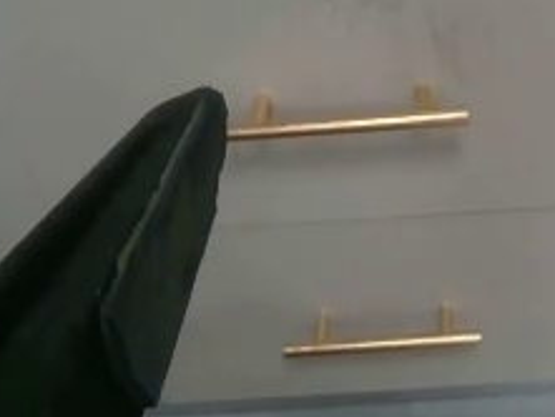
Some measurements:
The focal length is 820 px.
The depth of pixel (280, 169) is 23 inches.
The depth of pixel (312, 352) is 28 inches.
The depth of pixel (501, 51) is 19 inches.
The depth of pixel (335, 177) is 23 inches.
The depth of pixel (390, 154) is 22 inches.
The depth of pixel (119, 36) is 20 inches.
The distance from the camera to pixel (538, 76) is 20 inches.
